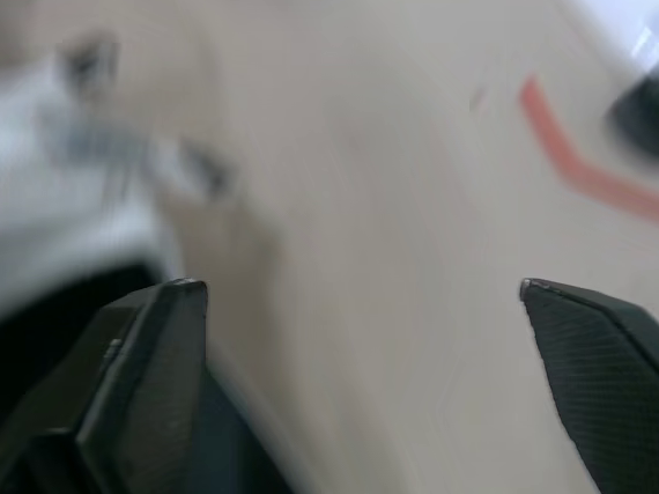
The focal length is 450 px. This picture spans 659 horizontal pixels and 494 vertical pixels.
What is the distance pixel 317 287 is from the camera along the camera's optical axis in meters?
0.202

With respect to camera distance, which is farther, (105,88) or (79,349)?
(105,88)

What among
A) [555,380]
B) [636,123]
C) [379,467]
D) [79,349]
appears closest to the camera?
[79,349]

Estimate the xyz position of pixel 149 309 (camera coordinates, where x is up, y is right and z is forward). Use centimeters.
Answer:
(-1.0, -2.9, 7.2)

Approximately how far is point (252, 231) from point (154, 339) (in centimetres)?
13.8

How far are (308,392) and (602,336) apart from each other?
124mm

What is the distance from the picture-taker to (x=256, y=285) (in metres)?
0.193

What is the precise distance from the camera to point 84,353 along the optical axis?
0.206 ft

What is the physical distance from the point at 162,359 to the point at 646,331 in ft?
0.246

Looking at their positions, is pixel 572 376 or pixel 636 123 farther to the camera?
pixel 636 123

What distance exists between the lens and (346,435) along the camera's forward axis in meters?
0.174

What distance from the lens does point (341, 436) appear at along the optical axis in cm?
17.3

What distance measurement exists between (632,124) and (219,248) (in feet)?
1.035

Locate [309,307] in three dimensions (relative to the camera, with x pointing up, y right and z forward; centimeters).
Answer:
(-2.6, -0.9, 19.6)

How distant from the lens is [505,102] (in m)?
0.319

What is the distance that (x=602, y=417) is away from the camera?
73 mm

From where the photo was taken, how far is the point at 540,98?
33.6 cm
